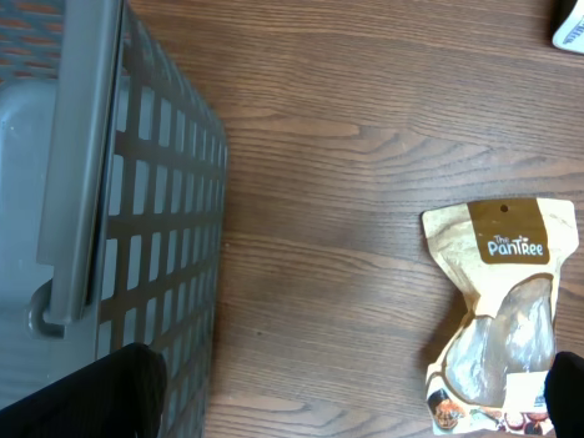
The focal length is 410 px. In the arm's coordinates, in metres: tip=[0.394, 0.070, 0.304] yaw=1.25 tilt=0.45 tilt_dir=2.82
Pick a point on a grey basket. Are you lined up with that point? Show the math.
Grey basket: at (91, 154)
Spot straight below the gripper: (351, 256)
Offset right in the image: about -0.093 m
Offset up in the image: about 0.059 m
Image right, in the arm's axes = (cos(yaw), sin(yaw)) = (cos(1.25), sin(1.25)) = (0.315, 0.949)
Image up, in the arm's axes = (-sin(yaw), cos(yaw)) = (-0.949, 0.315)
Move = offset right * image right + offset up * image up = -0.093 * (0.315, 0.949) + 0.059 * (-0.949, 0.315) = (-0.085, -0.070) m
Target = tip + move = (0.394, 0.070) + (-0.085, -0.070) = (0.309, 0.000) m
Length of the move = sqrt((-0.085)^2 + (-0.070)^2) = 0.110 m
Lined up (within 0.02 m)? 0.110 >= 0.02, so no
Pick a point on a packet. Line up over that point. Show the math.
Packet: at (502, 241)
Spot straight below the gripper: (351, 256)
Offset right in the image: about 0.139 m
Offset up in the image: about 0.019 m
Image right, in the arm's axes = (cos(yaw), sin(yaw)) = (cos(1.25), sin(1.25)) = (0.315, 0.949)
Image up, in the arm's axes = (-sin(yaw), cos(yaw)) = (-0.949, 0.315)
Move = offset right * image right + offset up * image up = 0.139 * (0.315, 0.949) + 0.019 * (-0.949, 0.315) = (0.026, 0.138) m
Target = tip + move = (0.394, 0.070) + (0.026, 0.138) = (0.420, 0.208) m
Length of the move = sqrt(0.026^2 + 0.138^2) = 0.140 m
Lined up to begin with (within 0.02 m)? 0.140 >= 0.02, so no
